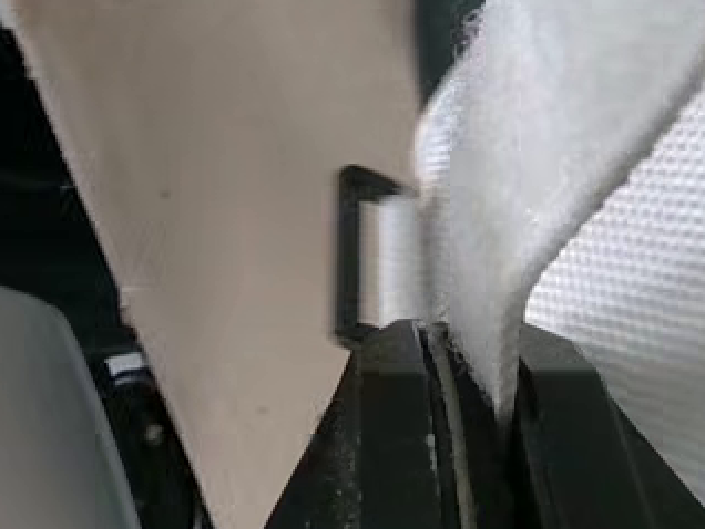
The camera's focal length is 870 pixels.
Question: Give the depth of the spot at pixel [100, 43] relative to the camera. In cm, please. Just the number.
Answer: 30.0

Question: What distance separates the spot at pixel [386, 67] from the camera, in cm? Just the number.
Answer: 20.3

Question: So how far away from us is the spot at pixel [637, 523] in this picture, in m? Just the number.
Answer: 0.061

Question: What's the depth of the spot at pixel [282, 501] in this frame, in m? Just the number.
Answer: 0.067

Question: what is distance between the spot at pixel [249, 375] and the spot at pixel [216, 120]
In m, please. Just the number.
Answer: 0.074

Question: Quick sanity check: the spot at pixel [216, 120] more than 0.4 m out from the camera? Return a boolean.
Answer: False

